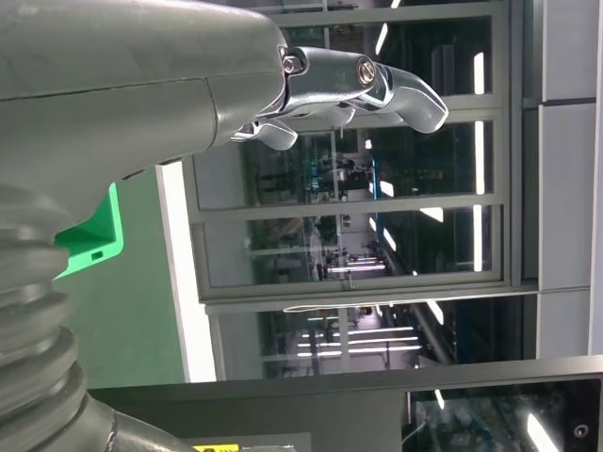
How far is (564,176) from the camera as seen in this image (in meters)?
2.20

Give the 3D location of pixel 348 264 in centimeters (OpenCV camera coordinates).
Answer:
(32.1, 25.7, 272.6)

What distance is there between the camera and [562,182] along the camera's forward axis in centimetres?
220.3

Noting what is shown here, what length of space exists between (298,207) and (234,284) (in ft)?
2.29

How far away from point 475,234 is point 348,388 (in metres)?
2.37

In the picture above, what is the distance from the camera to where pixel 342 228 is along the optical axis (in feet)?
8.85

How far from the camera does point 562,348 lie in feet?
7.56

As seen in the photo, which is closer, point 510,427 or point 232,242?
point 510,427

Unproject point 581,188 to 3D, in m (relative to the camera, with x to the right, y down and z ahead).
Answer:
(1.617, -0.216, 2.186)

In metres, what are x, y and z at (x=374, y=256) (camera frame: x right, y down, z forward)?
(0.495, 0.205, 2.696)

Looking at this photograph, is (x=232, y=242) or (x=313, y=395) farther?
(x=232, y=242)

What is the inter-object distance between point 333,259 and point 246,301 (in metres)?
0.64

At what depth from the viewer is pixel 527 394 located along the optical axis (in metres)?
0.42

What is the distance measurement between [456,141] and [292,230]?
1.21m

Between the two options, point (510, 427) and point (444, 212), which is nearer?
point (510, 427)

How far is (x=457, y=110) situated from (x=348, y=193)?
857mm

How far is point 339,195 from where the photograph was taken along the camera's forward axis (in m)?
2.67

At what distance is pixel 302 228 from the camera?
2734mm

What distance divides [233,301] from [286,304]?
363 millimetres

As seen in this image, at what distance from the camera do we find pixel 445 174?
254.9 cm

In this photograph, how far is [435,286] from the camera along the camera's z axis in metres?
2.60
